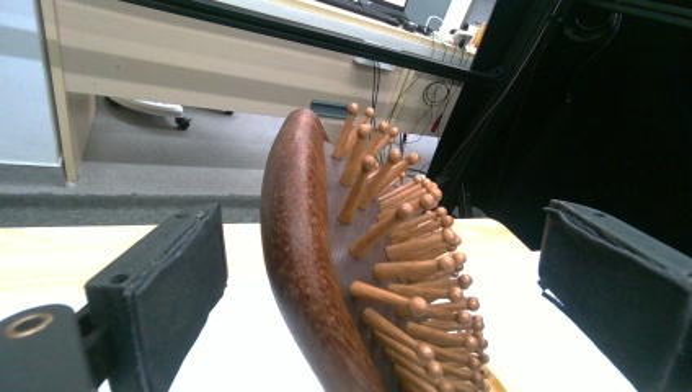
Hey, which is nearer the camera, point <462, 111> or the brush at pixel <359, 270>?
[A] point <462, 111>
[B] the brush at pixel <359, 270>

B

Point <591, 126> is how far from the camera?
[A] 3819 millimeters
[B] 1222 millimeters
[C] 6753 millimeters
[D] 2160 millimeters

B

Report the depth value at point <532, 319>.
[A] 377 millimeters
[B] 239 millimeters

A

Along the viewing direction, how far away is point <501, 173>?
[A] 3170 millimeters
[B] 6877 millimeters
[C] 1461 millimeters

C

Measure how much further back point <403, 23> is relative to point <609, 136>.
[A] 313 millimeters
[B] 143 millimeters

A

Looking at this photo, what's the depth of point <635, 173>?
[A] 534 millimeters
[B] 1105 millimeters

B

